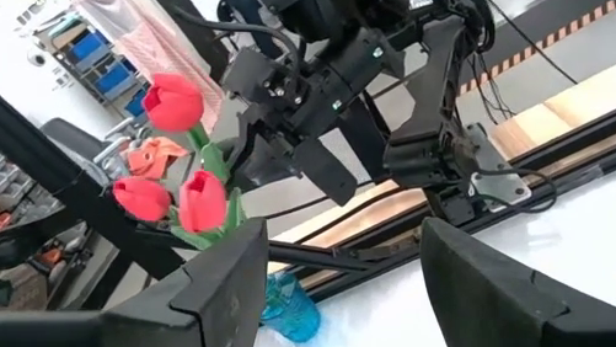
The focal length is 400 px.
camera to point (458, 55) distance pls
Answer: It's 0.49 metres away.
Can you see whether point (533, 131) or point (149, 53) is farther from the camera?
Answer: Looks like point (149, 53).
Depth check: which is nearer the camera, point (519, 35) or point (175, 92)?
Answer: point (175, 92)
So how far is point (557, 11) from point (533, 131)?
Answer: My estimate is 2.30 metres.
